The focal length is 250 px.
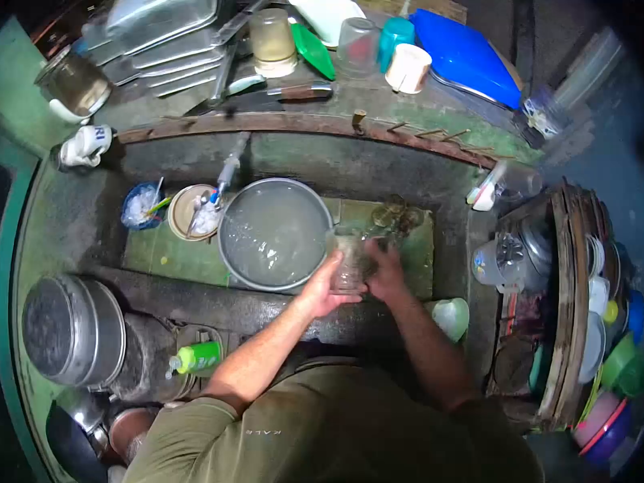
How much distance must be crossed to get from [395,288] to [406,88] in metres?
0.41

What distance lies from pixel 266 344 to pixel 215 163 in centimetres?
62.0

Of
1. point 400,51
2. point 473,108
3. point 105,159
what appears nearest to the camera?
point 400,51

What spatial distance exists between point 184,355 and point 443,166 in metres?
0.95

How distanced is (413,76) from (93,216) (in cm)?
114.0

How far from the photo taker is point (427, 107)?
45.9 cm

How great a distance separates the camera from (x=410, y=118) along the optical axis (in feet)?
1.63

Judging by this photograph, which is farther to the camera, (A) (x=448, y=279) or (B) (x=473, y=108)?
(A) (x=448, y=279)

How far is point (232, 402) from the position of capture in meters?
0.27

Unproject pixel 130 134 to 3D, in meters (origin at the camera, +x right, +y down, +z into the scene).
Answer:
(-0.569, -0.336, 0.529)

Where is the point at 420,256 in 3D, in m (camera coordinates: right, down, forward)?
(0.410, 0.060, 0.971)

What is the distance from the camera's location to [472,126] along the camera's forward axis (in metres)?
0.47

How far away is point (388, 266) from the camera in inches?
17.70

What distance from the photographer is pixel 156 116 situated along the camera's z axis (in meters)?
0.48

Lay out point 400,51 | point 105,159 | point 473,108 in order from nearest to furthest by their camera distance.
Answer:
point 400,51 → point 473,108 → point 105,159

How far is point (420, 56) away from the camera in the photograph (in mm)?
360

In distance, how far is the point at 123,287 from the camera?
66.5 cm

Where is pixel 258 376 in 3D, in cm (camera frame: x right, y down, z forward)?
(-10.3, 22.3, 35.7)

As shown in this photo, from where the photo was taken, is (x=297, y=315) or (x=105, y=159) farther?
(x=105, y=159)

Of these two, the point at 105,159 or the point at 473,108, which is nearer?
the point at 473,108

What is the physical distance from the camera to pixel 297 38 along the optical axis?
0.34 m

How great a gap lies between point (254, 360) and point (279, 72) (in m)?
0.54

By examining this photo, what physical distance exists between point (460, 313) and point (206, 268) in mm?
941
